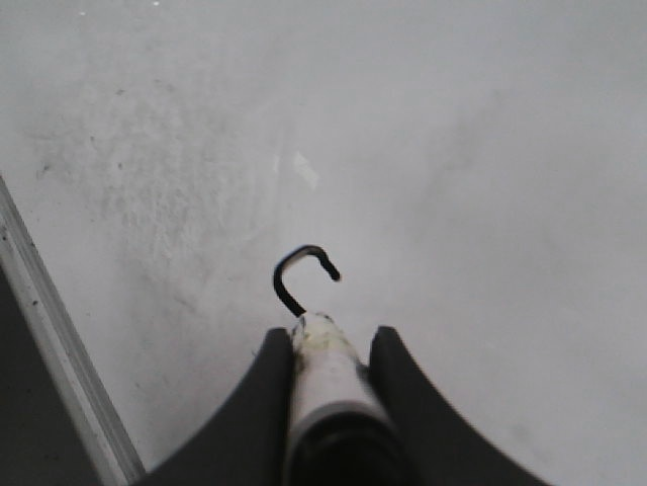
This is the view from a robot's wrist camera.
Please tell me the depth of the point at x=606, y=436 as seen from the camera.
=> 14.8 cm.
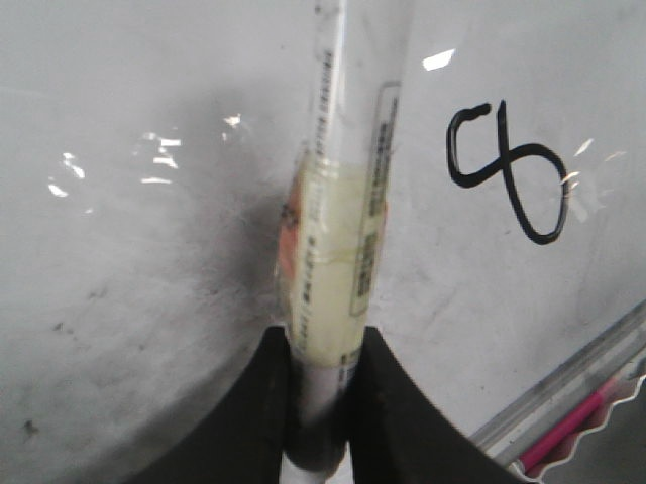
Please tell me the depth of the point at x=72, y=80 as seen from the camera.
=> 10.2 cm.
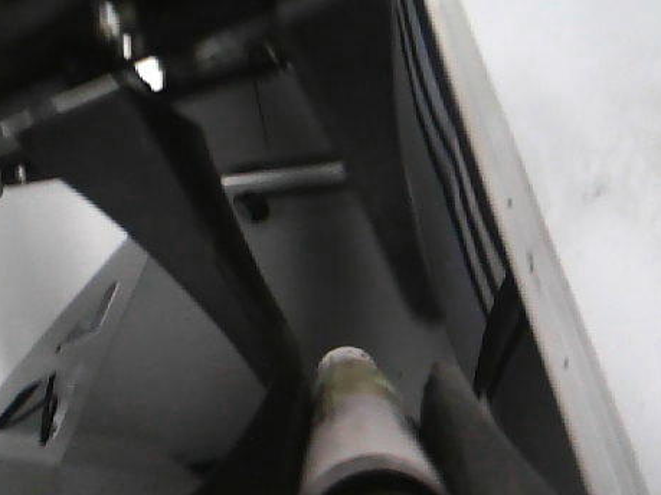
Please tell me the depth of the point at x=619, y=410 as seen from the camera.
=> 24.3 cm.
